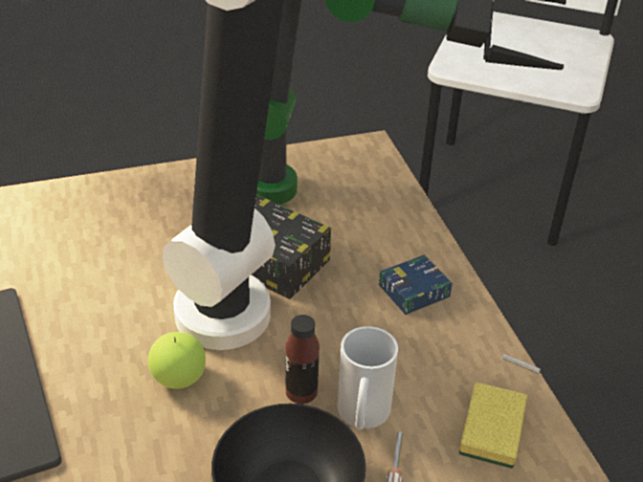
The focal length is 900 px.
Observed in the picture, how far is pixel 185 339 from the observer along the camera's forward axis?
3.857ft

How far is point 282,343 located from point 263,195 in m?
0.314

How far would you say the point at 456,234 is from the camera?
2.544 m

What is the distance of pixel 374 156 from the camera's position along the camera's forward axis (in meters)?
1.624

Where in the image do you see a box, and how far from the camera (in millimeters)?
(414, 284), 1325 millimeters

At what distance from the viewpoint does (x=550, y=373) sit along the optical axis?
215.7 centimetres

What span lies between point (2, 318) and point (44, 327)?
5.9cm

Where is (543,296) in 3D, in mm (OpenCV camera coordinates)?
(578, 146, 2359)

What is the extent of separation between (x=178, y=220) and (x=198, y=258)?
0.324 metres

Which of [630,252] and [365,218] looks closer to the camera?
[365,218]

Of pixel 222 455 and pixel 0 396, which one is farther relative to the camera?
pixel 0 396

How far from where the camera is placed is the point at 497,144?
113.94 inches

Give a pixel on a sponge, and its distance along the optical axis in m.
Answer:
[494, 425], 1.139 m

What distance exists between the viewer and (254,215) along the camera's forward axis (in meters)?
1.214

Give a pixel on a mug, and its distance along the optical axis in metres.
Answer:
[366, 381], 1.091 metres

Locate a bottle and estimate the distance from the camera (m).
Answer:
(301,361), 1.132 m

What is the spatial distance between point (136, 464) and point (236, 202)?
34.4 centimetres

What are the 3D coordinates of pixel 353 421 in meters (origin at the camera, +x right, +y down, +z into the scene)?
(0.041, 0.231, 1.155)

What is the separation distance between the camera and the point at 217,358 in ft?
4.080

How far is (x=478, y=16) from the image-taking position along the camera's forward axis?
4.024 feet

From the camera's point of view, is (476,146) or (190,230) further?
(476,146)
